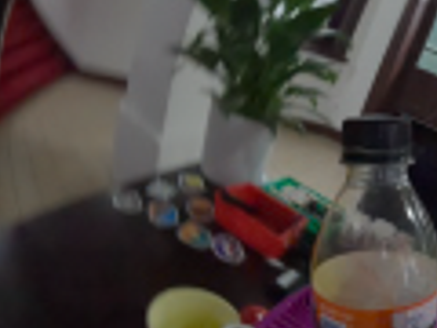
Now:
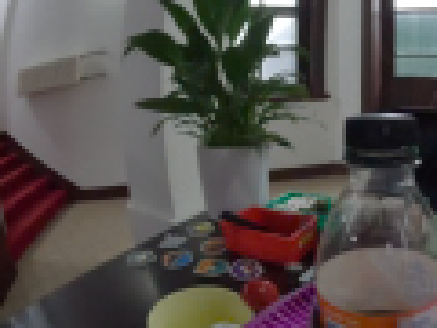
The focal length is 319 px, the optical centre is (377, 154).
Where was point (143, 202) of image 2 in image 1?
[136, 107]
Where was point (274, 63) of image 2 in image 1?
hidden
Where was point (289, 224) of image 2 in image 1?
[280, 217]
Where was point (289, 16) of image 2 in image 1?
out of view
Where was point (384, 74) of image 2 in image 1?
[406, 61]
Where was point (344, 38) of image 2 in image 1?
[383, 12]
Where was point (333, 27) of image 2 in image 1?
out of view
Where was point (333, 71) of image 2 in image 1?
[360, 39]
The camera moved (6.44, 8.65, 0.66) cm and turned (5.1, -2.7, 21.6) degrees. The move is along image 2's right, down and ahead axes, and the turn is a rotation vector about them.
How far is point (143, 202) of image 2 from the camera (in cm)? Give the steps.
Match in image 1: (136, 107)
Lens distortion: too large to triangulate
Depth ≈ 124.6 cm
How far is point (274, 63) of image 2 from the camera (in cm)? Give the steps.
Match in image 1: hidden, so can't triangulate
Depth ≈ 322.7 cm
